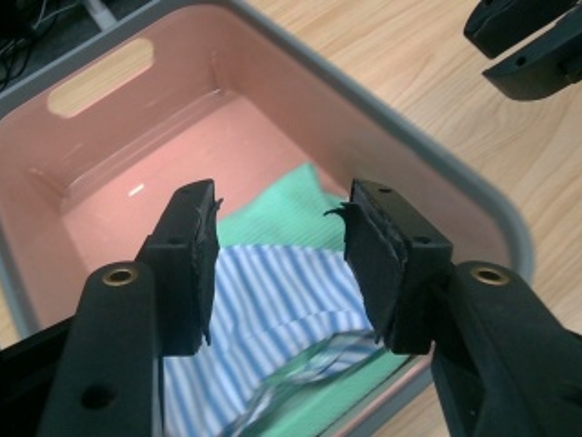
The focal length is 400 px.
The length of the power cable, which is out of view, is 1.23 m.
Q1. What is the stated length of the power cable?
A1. 1.23 m

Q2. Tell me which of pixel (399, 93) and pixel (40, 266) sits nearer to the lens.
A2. pixel (40, 266)

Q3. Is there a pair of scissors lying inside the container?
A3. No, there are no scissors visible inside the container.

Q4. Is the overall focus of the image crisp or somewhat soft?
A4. Somewhat soft

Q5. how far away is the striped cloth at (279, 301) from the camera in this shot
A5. 21.4 cm

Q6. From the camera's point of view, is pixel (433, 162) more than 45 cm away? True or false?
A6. false

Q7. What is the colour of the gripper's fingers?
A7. Black

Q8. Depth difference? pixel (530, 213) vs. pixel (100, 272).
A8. 18.4 cm

